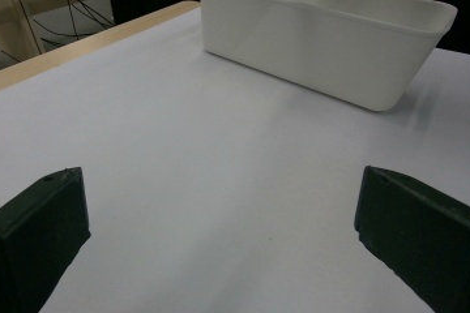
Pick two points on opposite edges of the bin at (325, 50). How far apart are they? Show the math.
Actual size ≈ 24.4 cm
Edge pixels: (217, 56), (428, 56)
Size in pixels = 428 - 217 = 211 px
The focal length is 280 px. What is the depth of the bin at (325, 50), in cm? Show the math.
Distance from the camera = focal length * actual size / size in pixels = 280 * 24.4 / 211 = 32.4 cm
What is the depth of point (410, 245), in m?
0.075
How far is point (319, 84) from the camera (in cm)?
33.9
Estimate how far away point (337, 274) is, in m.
0.193
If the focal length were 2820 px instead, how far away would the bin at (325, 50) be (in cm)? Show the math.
Distance from the camera = focal length * actual size / size in pixels = 2820 * 24.4 / 211 = 326.1 cm
